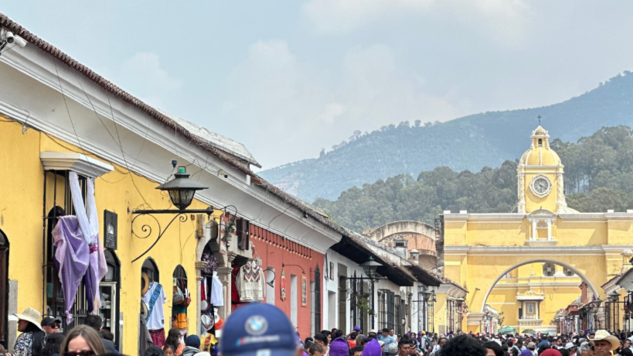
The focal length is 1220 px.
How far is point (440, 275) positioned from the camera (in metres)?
74.2

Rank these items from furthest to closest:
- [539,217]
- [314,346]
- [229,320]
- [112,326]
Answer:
[539,217], [112,326], [314,346], [229,320]

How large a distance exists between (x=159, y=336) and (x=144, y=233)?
170 cm

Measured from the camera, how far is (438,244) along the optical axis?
7696 centimetres

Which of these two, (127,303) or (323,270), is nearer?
(127,303)

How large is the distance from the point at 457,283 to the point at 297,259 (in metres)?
47.4

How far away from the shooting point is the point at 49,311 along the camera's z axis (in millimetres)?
13643

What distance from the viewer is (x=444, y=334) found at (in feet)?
200

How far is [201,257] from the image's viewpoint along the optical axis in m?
20.4

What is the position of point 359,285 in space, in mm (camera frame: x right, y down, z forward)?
(1382, 3417, 38794)

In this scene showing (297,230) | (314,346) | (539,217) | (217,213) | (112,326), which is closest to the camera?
(314,346)

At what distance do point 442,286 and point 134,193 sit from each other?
48.7m

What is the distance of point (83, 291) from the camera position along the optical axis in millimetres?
14592

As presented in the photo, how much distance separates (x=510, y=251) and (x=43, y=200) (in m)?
65.0

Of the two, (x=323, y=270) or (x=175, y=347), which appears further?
(x=323, y=270)

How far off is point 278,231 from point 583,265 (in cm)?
5358

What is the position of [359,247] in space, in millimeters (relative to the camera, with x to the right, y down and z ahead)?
(1218, 1947, 34215)

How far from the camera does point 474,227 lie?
7641cm

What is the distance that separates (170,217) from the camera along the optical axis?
18.6 meters

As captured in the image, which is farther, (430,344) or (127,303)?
(430,344)

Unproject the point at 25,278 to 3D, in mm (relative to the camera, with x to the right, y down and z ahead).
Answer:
(-3059, 1052, 12867)

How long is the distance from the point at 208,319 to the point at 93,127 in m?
6.77

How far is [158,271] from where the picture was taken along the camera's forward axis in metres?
18.3
